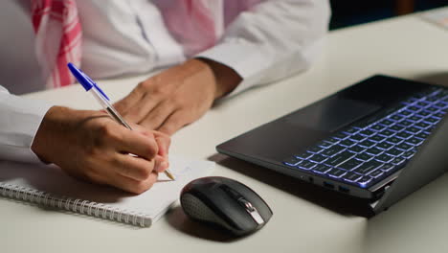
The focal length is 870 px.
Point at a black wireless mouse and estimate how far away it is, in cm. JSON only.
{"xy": [225, 204], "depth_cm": 73.6}
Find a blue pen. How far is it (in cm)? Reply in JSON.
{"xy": [101, 99], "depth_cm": 82.1}
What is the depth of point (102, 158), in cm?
79.4
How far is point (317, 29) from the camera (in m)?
1.195
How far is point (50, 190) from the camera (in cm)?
81.8
